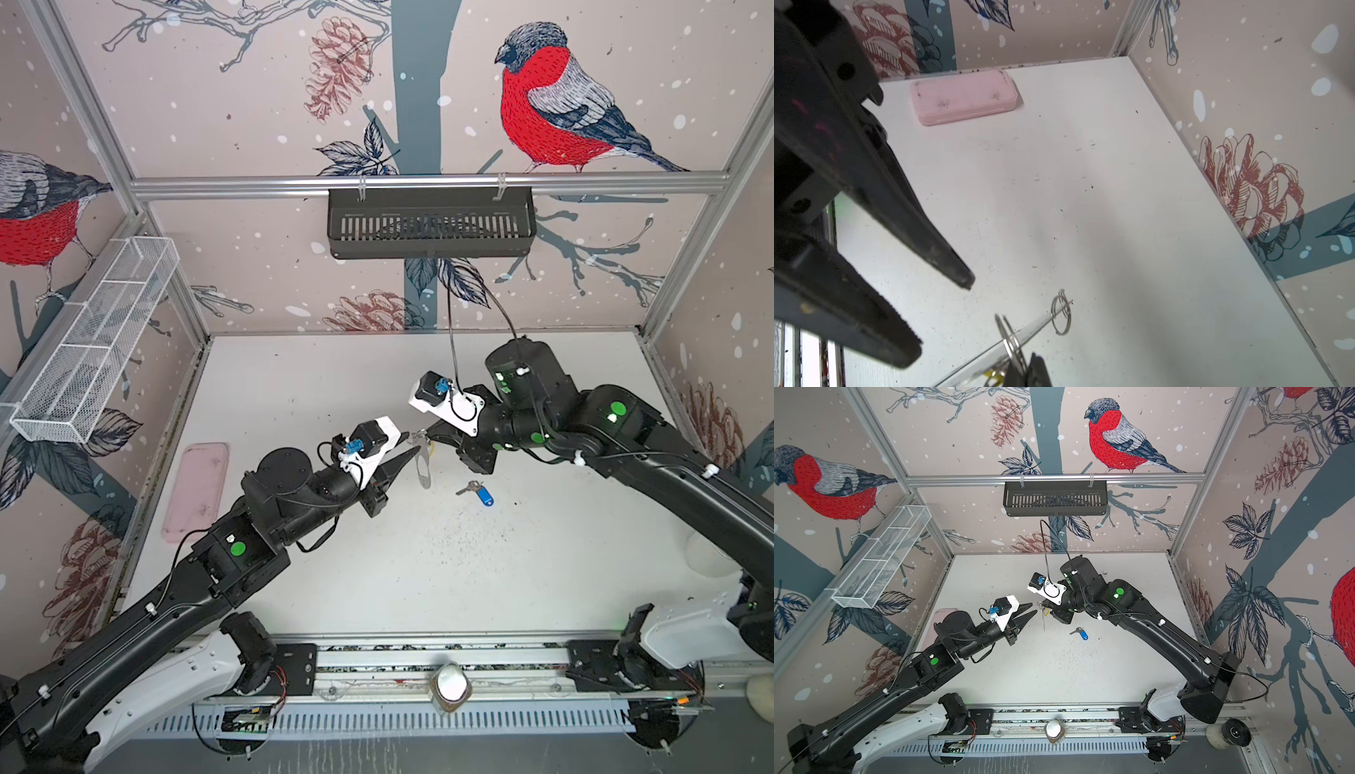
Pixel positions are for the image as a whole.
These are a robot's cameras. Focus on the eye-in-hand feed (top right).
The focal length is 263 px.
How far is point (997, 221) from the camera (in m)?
0.456
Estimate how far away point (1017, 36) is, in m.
0.625
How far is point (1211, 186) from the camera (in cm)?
58.7
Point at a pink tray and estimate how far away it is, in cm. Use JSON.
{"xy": [966, 97], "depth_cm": 52.0}
